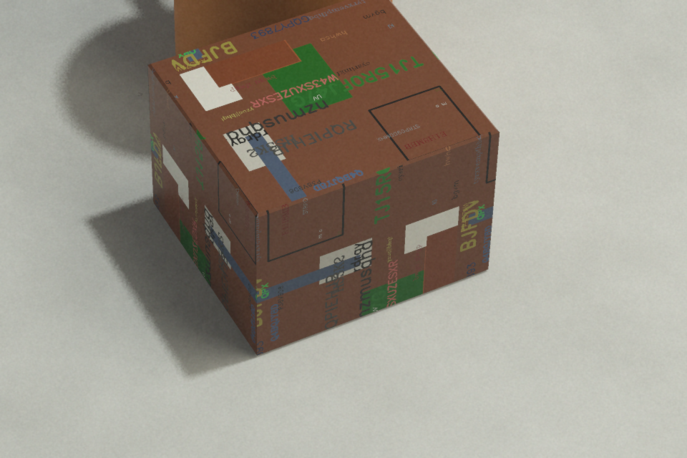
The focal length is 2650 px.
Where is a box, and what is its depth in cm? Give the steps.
Location: (321, 169)
Edge pixels: (273, 24), (379, 309)
Apparent size = √((379 − 273)² + (309 − 24)²) = 304 px
Physical size ≈ 9.5 cm
Depth = focal length × physical size / apparent size = 2650 × 9.5 / 304 = 82.8 cm
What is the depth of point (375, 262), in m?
0.81
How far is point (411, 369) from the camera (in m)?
0.81
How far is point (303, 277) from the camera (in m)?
0.80
